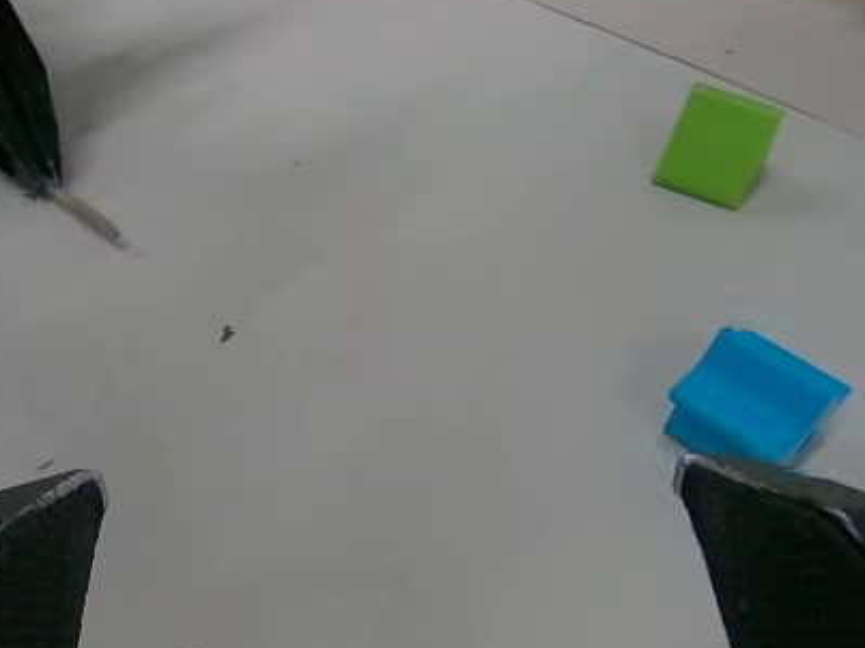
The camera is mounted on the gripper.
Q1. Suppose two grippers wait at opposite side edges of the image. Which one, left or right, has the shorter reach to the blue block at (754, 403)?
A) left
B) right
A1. B) right

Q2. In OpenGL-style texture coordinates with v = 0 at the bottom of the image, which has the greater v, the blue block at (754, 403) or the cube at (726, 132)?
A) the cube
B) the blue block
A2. A) the cube

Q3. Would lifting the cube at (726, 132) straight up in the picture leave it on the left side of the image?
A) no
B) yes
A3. A) no

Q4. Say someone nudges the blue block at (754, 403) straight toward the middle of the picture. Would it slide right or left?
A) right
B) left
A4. B) left

